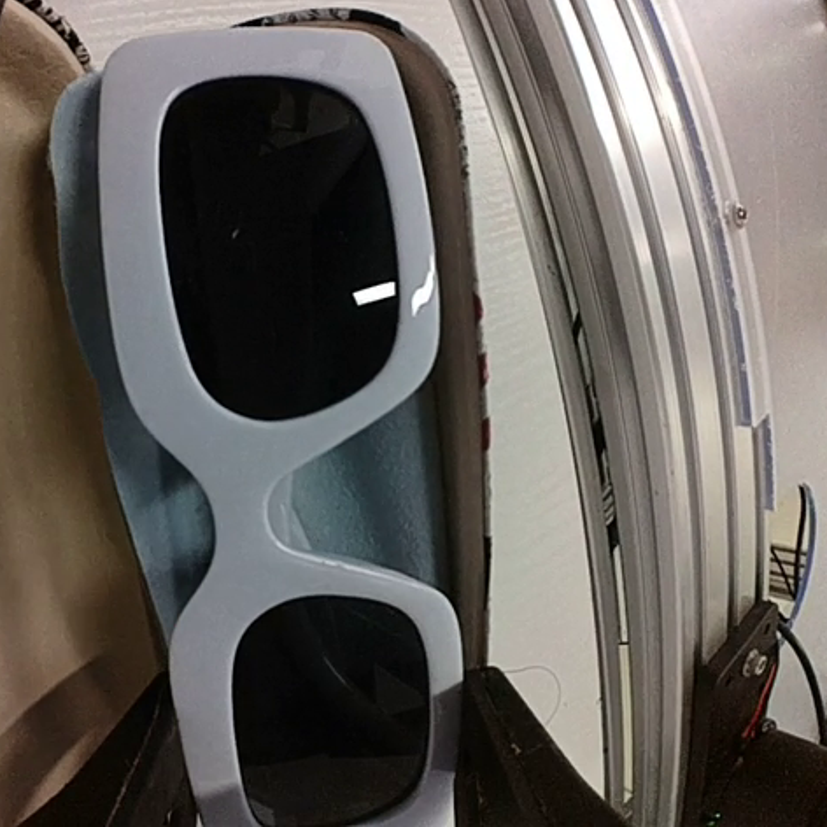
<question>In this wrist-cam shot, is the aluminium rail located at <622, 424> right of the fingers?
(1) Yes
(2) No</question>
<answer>(1)</answer>
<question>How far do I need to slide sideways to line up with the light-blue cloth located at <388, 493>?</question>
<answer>0.9 cm right</answer>
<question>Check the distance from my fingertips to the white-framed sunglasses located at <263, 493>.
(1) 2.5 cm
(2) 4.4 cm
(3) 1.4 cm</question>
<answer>(2)</answer>
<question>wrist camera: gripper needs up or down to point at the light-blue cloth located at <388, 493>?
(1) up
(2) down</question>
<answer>(1)</answer>
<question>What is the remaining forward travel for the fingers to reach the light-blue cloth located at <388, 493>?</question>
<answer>0.9 cm</answer>
